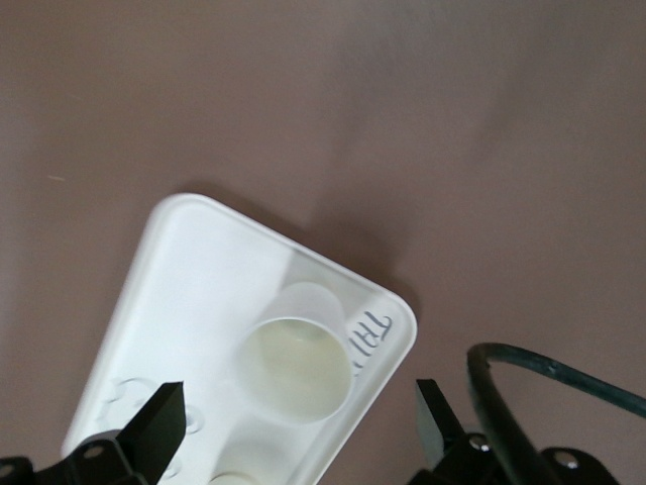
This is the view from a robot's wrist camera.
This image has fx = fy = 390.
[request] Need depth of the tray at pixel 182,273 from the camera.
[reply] From the lens, the tray at pixel 182,273 is about 31.2 cm away.
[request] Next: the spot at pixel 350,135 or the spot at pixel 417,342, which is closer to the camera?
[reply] In this photo, of the spot at pixel 350,135 and the spot at pixel 417,342, the one closer to the camera is the spot at pixel 350,135.
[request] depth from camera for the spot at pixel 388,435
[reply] In camera coordinates, the spot at pixel 388,435 has a depth of 34.8 cm.
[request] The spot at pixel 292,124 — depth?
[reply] The z-distance from the camera to the spot at pixel 292,124 is 27.7 cm.
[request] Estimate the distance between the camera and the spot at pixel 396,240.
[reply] The camera sees the spot at pixel 396,240 at a depth of 29.6 cm.
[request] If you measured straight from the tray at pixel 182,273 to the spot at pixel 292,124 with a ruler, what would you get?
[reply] Measured in 3D, the distance from the tray at pixel 182,273 to the spot at pixel 292,124 is 14.6 cm.
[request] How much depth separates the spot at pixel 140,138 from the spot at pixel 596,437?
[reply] The spot at pixel 596,437 is farther from the camera than the spot at pixel 140,138 by 4.5 cm.
